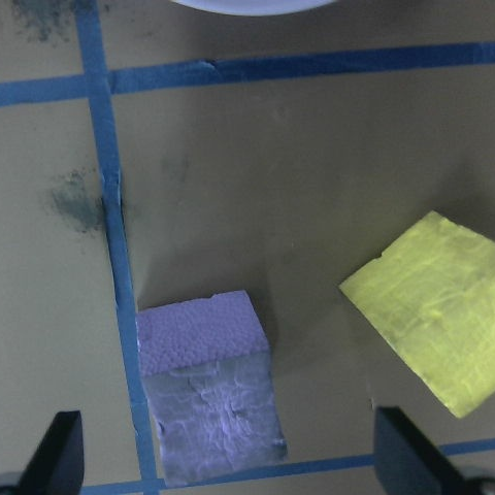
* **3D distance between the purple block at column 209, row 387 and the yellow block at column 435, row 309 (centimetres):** 10.1
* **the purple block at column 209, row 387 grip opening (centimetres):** 5.3
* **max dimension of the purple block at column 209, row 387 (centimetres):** 8.4
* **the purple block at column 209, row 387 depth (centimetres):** 20.4
